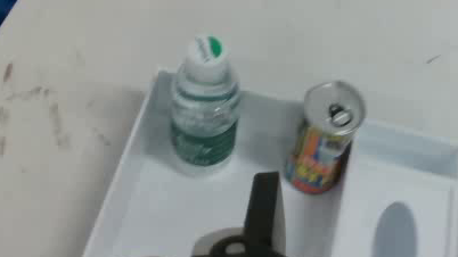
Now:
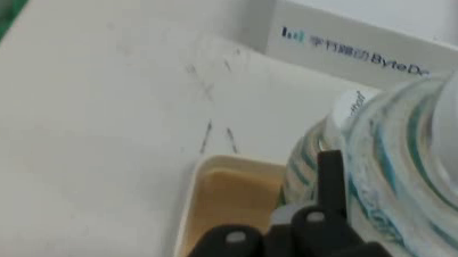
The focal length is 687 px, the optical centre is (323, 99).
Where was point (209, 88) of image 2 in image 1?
out of view
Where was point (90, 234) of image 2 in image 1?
out of view
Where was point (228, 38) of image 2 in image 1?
out of view
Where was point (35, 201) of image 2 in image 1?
out of view
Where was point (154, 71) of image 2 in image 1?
out of view
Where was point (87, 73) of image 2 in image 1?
out of view
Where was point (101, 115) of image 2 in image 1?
out of view
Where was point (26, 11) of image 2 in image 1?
out of view
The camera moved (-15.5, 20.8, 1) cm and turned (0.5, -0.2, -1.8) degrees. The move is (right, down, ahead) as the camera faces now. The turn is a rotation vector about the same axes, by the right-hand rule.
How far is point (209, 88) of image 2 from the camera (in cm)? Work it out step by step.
In image 1: out of view, so can't triangulate
Estimated depth ≈ 56.7 cm
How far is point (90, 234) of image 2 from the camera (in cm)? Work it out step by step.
In image 1: out of view, so can't triangulate
Estimated depth ≈ 48.8 cm
